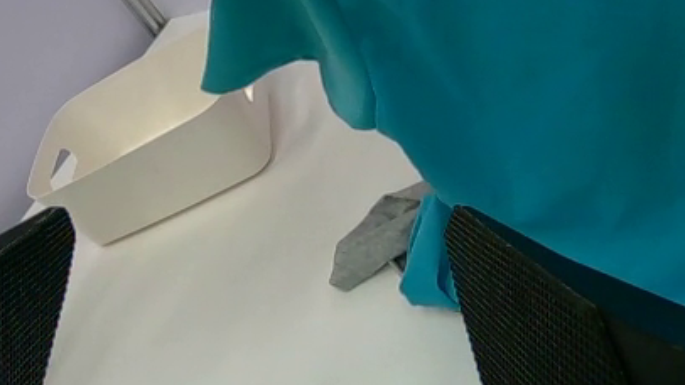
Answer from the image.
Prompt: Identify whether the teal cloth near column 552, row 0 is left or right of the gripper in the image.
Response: Right, that's it.

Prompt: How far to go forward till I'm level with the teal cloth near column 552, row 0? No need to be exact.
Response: Approximately 13 centimeters.

